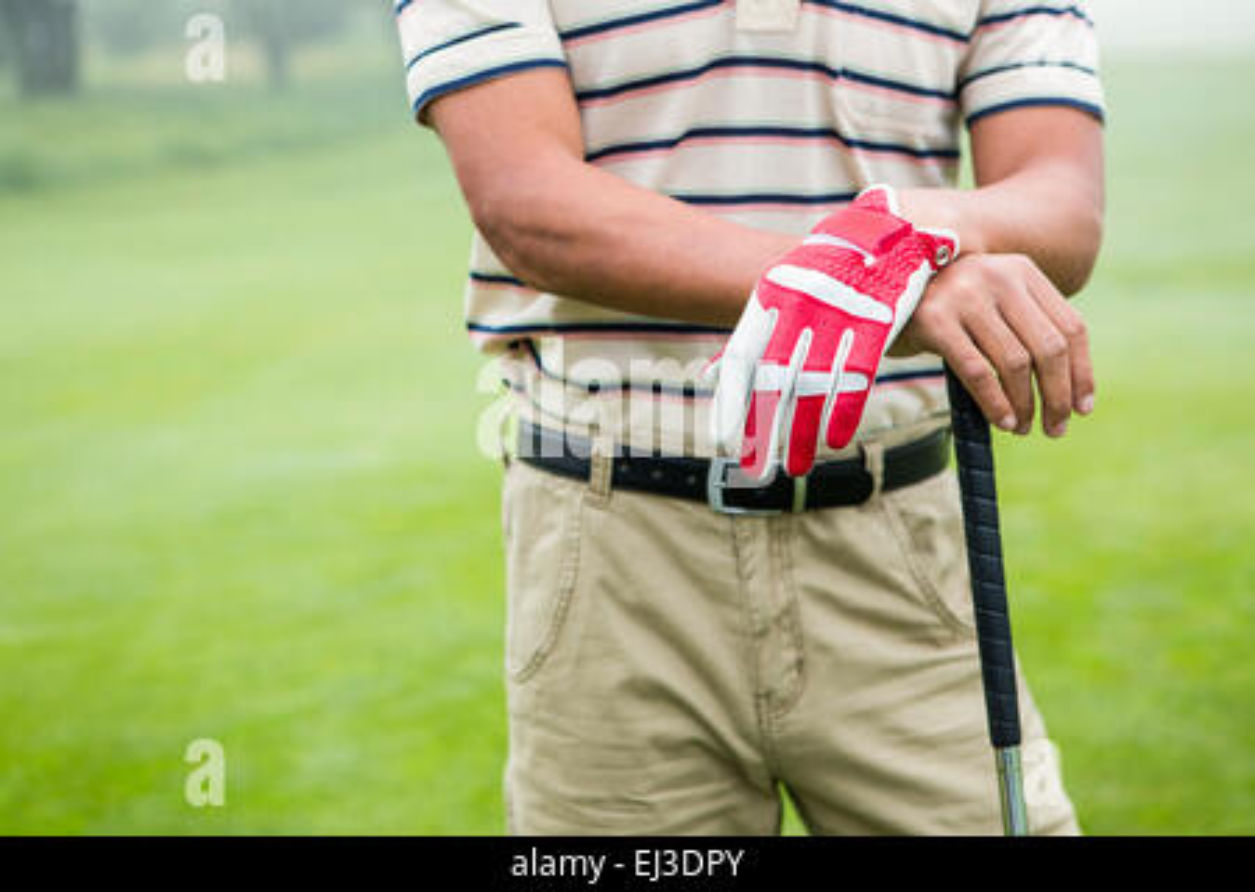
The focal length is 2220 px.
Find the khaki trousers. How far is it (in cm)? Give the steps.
Pixel: (748, 667)
Opposite edges: (508, 628), (1038, 717)
Span in pixels = sqrt((1038 - 508)^2 + (717 - 628)^2) = 537 px
Actual span ≈ 43.8 cm
Distance from the camera = focal length * actual span / span in pixels = 2220 * 43.8 / 537 = 181.1 cm
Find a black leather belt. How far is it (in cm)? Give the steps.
Pixel: (732, 480)
Opposite edges: (520, 458), (944, 469)
Span in pixels = sqrt((944 - 520)^2 + (469 - 458)^2) = 424 px
Actual span ≈ 34.0 cm
Distance from the camera = focal length * actual span / span in pixels = 2220 * 34.0 / 424 = 178.0 cm
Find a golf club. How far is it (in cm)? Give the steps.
Pixel: (991, 600)
Opposite edges: (952, 372), (1019, 834)
Span in pixels = sqrt((1019 - 952)^2 + (834 - 372)^2) = 467 px
Actual span ≈ 34.0 cm
Distance from the camera = focal length * actual span / span in pixels = 2220 * 34.0 / 467 = 161.6 cm
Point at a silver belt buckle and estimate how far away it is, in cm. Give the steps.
Pixel: (723, 486)
Opposite edges: (706, 483), (804, 505)
Span in pixels = sqrt((804 - 706)^2 + (505 - 483)^2) = 100 px
Actual span ≈ 7.9 cm
Distance from the camera = focal length * actual span / span in pixels = 2220 * 7.9 / 100 = 175.4 cm
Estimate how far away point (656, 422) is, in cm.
177.1
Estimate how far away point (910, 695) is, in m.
1.830
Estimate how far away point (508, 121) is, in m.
1.627
